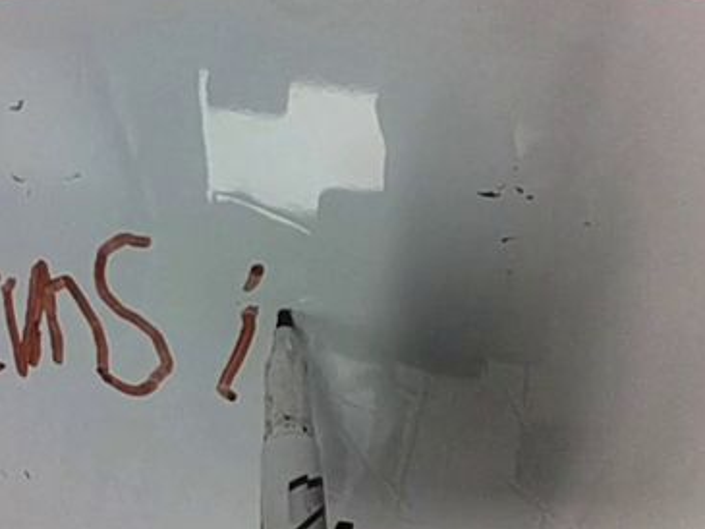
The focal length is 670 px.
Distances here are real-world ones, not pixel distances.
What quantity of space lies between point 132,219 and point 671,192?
0.12m

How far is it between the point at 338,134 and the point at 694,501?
0.13 metres

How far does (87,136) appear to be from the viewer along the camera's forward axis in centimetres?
13.7

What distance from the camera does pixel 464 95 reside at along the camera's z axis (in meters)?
0.13

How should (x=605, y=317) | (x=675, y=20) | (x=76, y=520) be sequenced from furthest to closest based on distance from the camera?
(x=76, y=520)
(x=605, y=317)
(x=675, y=20)

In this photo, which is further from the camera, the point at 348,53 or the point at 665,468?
the point at 665,468

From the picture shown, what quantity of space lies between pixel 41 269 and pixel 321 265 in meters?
0.07

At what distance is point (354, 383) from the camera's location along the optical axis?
5.86 inches

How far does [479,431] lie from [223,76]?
0.10 m

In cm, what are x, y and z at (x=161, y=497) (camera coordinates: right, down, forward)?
(-5.0, 6.3, 16.6)

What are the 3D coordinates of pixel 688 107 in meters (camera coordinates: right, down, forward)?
(0.069, -0.031, 0.121)

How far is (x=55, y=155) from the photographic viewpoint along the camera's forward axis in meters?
0.14

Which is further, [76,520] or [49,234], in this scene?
[76,520]

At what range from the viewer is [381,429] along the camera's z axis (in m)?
0.15

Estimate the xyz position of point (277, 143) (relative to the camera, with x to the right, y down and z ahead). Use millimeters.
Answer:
(-15, -25, 133)

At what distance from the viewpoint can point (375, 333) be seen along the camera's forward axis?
0.475 ft

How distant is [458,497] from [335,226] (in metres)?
0.07

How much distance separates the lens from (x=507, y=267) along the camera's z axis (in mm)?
137

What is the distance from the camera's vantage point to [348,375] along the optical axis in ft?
0.49

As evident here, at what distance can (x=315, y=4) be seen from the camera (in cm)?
12.2

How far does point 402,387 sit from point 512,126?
0.203 ft

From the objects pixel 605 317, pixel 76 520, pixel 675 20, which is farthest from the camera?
pixel 76 520
